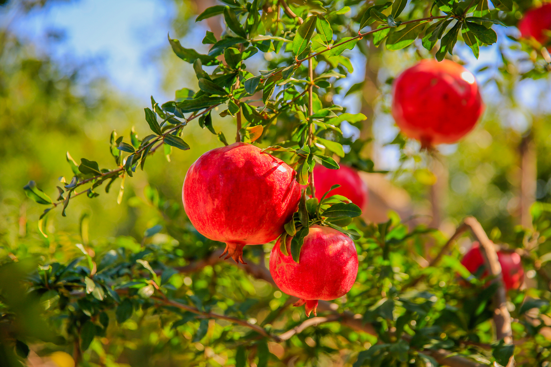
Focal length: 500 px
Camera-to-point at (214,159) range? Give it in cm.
About 38.1 centimetres.

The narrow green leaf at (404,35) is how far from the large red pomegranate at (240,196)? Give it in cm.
It's about 19.9 centimetres.

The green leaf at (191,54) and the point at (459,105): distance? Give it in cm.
Straight line: 29.4 centimetres.

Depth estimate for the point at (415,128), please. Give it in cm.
Its depth is about 56.1 centimetres.

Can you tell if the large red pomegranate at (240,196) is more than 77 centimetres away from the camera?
nope

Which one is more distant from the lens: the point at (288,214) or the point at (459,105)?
the point at (459,105)

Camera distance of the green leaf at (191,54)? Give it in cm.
Looks like 43.0 centimetres.

